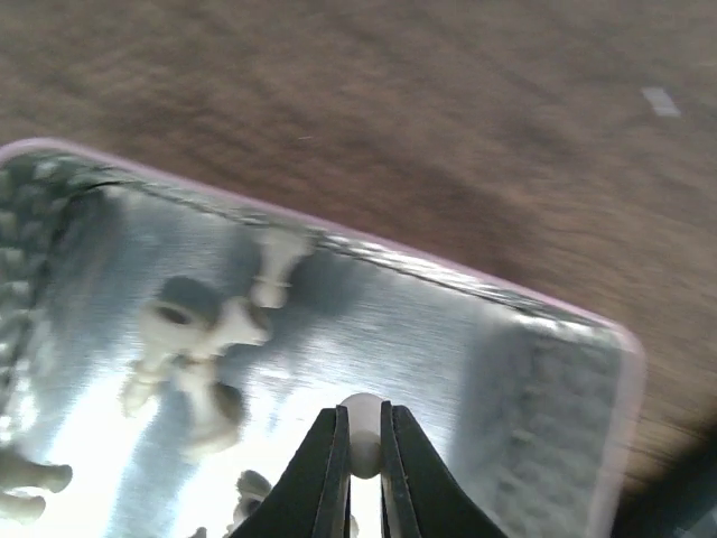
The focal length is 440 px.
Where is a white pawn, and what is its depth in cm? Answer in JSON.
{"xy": [213, 409], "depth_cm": 13.5}
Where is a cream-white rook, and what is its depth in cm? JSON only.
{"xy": [24, 510], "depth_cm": 12.2}
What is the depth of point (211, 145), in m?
0.148
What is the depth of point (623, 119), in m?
0.183
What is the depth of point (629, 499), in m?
0.180
